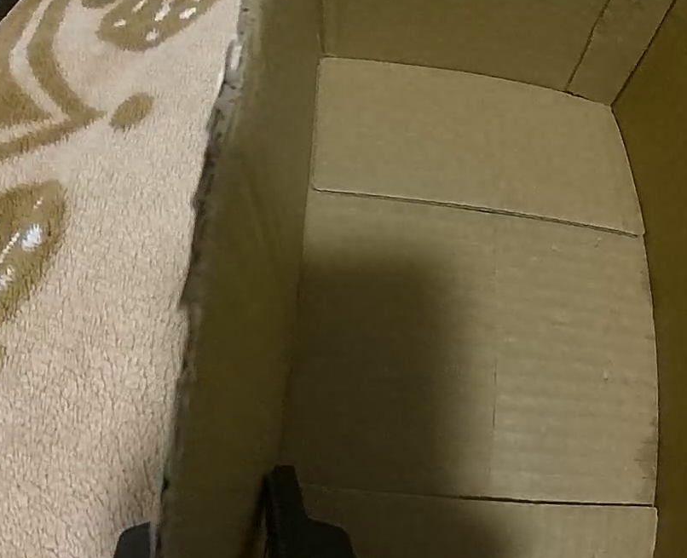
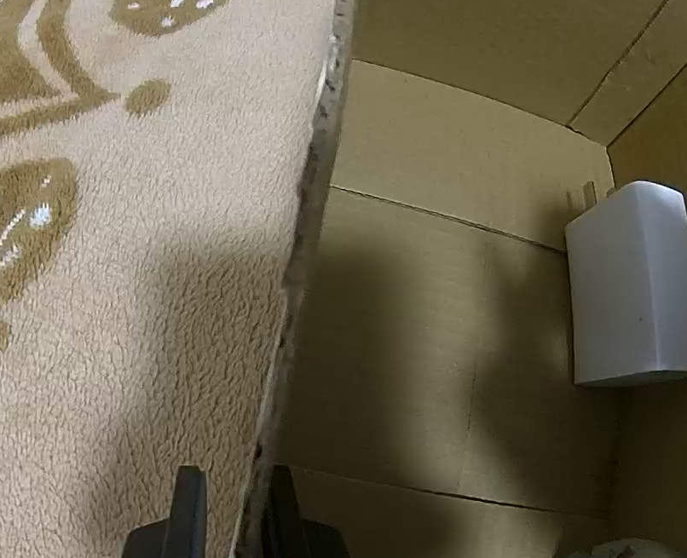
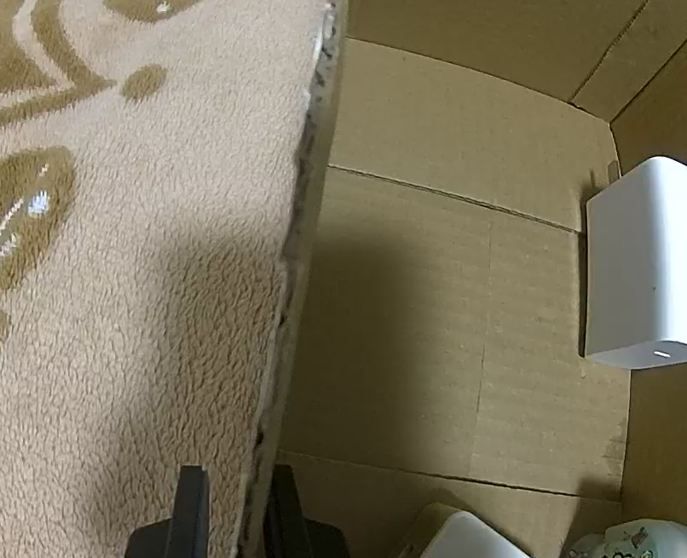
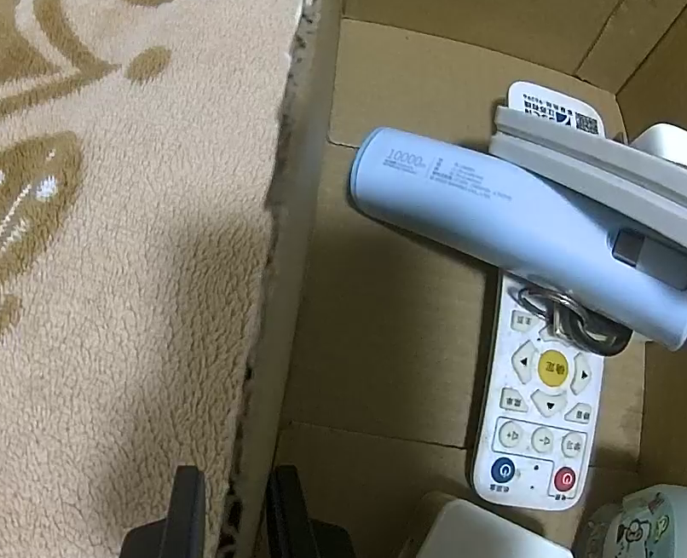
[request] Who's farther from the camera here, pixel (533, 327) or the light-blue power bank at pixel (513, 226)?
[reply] Pixel (533, 327)
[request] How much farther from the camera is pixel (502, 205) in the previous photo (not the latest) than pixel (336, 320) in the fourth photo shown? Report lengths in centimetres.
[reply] 2.8 cm
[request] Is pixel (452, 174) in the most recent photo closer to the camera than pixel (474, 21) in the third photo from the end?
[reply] Yes
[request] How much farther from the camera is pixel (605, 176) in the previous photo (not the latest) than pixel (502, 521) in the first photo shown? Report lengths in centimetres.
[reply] 6.4 cm
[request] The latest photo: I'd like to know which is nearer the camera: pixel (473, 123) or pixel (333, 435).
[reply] Pixel (333, 435)
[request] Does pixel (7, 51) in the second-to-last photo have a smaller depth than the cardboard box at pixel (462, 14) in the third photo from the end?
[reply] No
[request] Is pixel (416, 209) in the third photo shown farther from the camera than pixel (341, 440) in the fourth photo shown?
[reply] Yes
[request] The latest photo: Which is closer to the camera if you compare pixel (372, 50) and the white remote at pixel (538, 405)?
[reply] The white remote at pixel (538, 405)
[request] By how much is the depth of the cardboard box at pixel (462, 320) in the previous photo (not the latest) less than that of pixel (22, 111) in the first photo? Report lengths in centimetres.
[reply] 6.3 cm
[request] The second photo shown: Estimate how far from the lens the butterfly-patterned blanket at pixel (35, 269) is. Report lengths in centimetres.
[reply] Roughly 18.6 cm
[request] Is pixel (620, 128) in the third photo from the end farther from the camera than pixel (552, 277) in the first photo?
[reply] Yes
